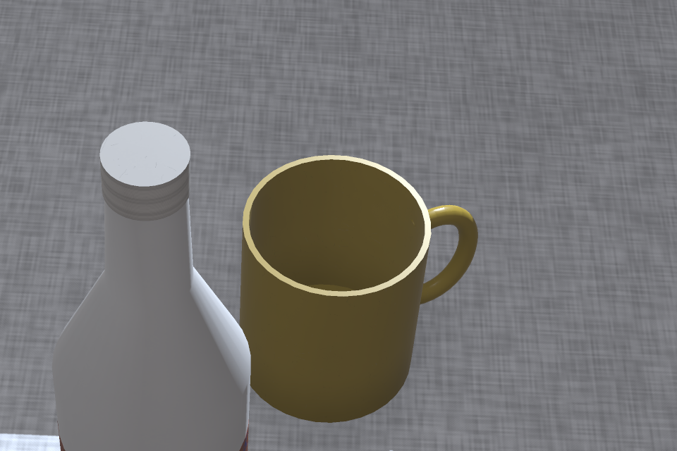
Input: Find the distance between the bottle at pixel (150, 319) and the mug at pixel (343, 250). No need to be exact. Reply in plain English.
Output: The bottle at pixel (150, 319) and the mug at pixel (343, 250) are 30 centimetres apart.
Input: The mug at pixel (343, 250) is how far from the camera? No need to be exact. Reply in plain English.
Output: The distance between the camera and the mug at pixel (343, 250) comes out to 89 centimetres.
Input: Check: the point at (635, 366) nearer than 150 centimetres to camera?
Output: yes
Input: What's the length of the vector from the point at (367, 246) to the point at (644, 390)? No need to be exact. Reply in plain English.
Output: A straight line from the point at (367, 246) to the point at (644, 390) would be 16 centimetres long.
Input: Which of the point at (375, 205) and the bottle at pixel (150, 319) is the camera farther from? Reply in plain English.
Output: Of the point at (375, 205) and the bottle at pixel (150, 319), the one farther from the camera is the point at (375, 205).
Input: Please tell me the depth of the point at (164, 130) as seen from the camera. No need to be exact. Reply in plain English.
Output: The point at (164, 130) is at a depth of 57 centimetres.
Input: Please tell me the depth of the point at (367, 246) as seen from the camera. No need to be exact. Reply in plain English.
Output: Seen from the camera, the point at (367, 246) lies at a depth of 88 centimetres.
